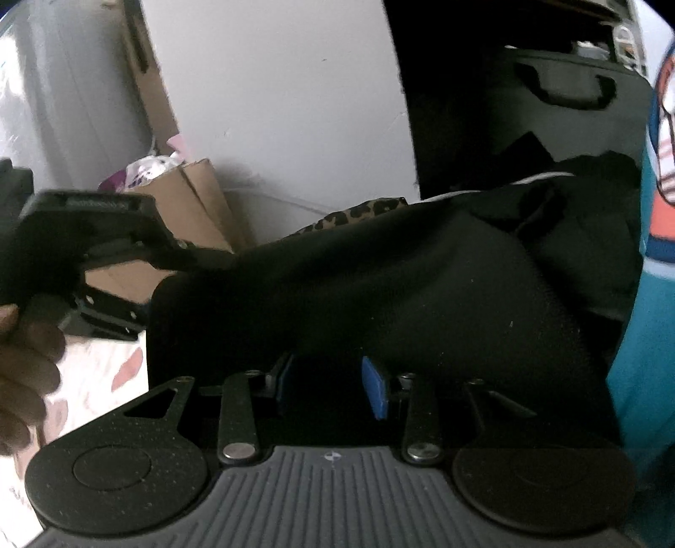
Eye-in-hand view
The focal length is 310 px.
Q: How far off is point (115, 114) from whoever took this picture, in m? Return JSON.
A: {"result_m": 0.489}
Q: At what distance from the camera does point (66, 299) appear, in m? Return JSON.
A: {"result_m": 0.134}
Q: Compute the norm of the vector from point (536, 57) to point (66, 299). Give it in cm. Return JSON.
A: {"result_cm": 62.6}
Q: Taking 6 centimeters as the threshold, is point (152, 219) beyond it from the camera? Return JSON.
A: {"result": true}
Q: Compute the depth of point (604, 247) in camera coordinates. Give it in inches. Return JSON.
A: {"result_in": 8.3}
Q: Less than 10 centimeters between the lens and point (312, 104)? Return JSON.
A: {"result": false}
